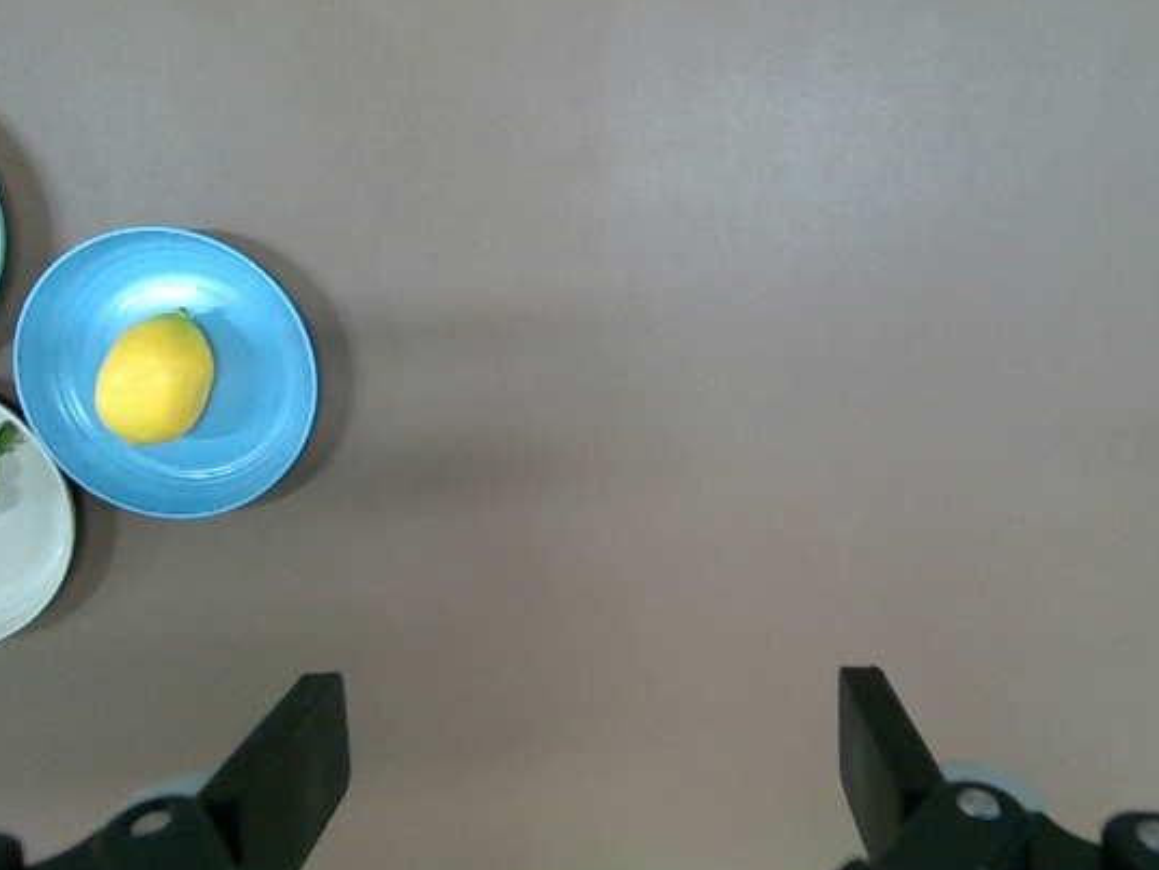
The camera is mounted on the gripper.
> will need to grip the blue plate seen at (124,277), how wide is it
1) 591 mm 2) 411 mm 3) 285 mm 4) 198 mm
4) 198 mm
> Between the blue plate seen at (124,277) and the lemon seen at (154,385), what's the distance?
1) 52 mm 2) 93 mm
2) 93 mm
